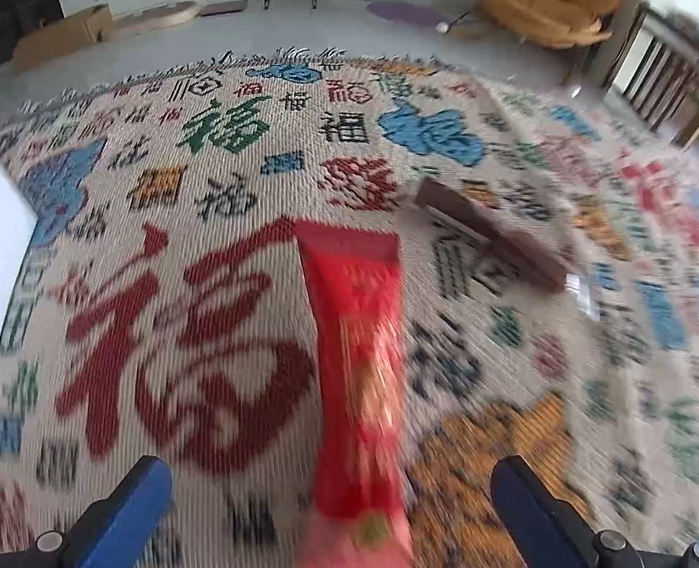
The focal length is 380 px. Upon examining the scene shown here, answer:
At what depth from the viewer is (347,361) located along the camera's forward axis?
0.120 meters

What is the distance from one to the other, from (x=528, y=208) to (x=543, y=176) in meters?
0.044

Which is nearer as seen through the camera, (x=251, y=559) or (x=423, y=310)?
(x=251, y=559)

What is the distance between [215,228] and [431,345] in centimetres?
11.7

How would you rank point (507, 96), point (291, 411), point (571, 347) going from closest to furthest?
point (291, 411)
point (571, 347)
point (507, 96)

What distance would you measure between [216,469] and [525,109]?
1.140 ft

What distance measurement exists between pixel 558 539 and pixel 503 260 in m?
0.146

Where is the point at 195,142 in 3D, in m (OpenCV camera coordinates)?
(-0.097, -0.095, 0.222)

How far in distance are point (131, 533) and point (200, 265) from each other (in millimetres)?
124

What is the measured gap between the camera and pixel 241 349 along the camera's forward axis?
15.0 centimetres

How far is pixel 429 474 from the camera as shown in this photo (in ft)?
0.425

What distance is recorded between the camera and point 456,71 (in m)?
0.309

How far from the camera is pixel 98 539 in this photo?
5.4cm

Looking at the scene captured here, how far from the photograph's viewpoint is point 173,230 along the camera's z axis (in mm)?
182

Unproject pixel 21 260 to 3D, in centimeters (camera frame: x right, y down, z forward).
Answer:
(-19.1, -2.5, 16.4)

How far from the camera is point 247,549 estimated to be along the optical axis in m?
0.108

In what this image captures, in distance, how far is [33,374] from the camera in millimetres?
133

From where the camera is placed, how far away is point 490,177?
0.732ft

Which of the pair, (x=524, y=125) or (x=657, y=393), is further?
(x=524, y=125)

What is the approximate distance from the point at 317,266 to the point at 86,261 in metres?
0.131

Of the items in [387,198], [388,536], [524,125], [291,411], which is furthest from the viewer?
[524,125]

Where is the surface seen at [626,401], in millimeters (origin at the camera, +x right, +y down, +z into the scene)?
(144, 52, 152)
